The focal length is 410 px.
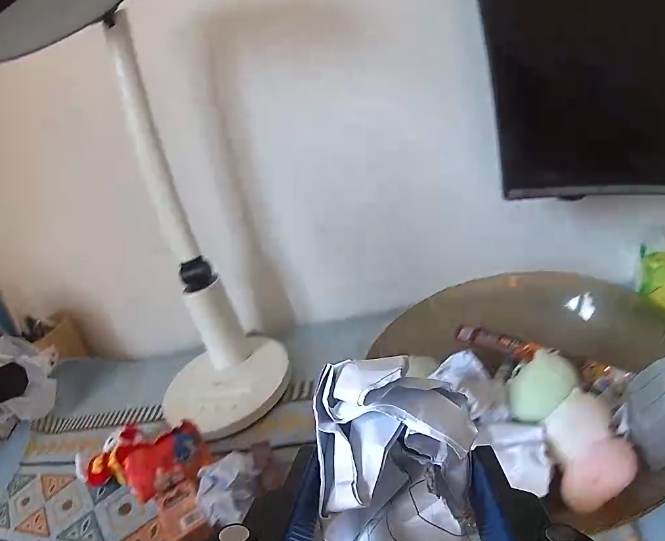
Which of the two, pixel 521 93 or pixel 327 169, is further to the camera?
pixel 327 169

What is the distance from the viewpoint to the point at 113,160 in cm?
44.1

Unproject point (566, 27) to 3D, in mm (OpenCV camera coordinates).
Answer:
(176, -213, 248)

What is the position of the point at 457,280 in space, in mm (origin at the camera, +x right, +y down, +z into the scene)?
(148, 10, 469)

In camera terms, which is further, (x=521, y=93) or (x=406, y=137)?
(x=406, y=137)

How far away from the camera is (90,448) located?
404 mm

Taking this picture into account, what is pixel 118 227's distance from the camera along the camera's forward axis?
47.8 centimetres

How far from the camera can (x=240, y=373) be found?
0.434 meters

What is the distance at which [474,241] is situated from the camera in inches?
17.59

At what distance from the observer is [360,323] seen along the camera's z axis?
0.488 m

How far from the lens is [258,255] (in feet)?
1.576

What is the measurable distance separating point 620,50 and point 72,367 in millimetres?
733

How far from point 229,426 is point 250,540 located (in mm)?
322

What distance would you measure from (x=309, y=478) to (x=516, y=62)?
0.322 m

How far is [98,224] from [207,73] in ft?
0.792

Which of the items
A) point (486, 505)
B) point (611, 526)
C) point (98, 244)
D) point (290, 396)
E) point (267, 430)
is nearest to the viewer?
point (486, 505)

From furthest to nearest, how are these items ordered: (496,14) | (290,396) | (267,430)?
(290,396) → (267,430) → (496,14)

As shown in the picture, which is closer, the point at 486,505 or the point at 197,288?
the point at 486,505

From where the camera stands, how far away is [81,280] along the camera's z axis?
51.7 centimetres

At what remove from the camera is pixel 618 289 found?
30.0 centimetres

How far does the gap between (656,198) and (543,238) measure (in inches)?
6.77

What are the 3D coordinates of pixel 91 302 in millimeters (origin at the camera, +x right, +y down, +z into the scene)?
(-364, 29, 531)

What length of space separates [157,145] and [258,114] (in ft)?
0.369
